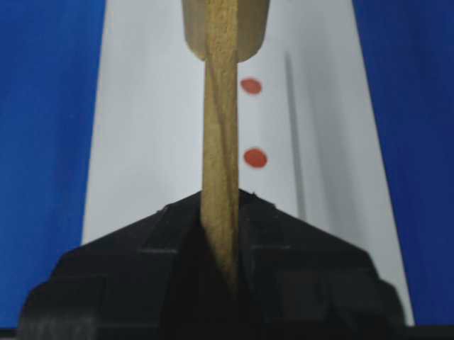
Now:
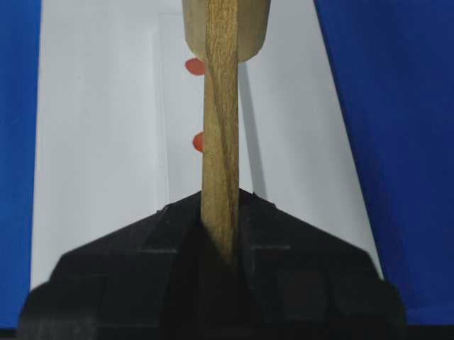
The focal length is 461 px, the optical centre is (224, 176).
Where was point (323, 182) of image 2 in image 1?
[357, 208]
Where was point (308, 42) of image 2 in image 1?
[352, 73]
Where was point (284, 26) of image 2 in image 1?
[330, 56]
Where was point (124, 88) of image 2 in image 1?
[177, 96]
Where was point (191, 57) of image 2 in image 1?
[245, 74]
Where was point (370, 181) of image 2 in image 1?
[401, 212]
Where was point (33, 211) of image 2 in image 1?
[82, 204]
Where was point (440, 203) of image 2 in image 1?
out of view
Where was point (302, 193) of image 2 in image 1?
[338, 216]
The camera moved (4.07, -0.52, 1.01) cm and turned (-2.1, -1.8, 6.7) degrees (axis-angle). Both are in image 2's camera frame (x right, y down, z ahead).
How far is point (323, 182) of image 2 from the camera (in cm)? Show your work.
Same point in image 1: (357, 208)
Lens distortion: small
With the camera's turn undone = (357, 208) rotated by (2.1, 1.8, -6.7) degrees = (375, 175)
Parallax in x = 375 - 323 = 52 px
Pixels from centre = 375 - 224 = 151 px
Depth = (focal length * move right - pixels from centre * move ahead) / parallax = (461 * 4.07 - 151 * 1.01) / 52 = (1876.27 - 152.51) / 52 = 1723.76 / 52 = 33.1 cm
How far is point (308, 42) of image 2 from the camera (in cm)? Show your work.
Same point in image 1: (352, 73)
Lens distortion: small
With the camera's turn undone = (352, 73) rotated by (2.1, 1.8, -6.7) degrees = (355, 39)
Parallax in x = 355 - 308 = 47 px
Pixels from centre = 355 - 224 = 131 px
Depth = (focal length * move right - pixels from centre * move ahead) / parallax = (461 * 4.07 - 131 * 1.01) / 47 = (1876.27 - 132.31) / 47 = 1743.96 / 47 = 37.1 cm
